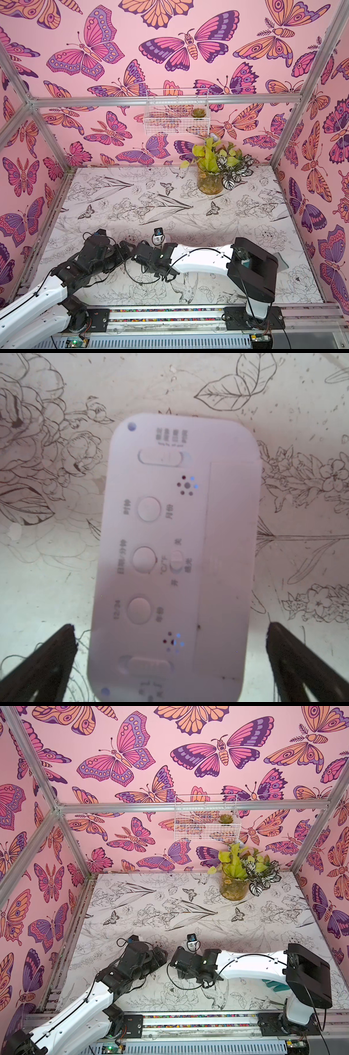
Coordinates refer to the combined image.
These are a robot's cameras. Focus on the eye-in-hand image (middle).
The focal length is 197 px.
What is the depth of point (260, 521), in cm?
14.2
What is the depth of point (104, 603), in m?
0.09
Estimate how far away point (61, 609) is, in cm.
14.1
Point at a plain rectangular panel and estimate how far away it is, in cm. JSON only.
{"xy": [229, 549], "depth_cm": 9.6}
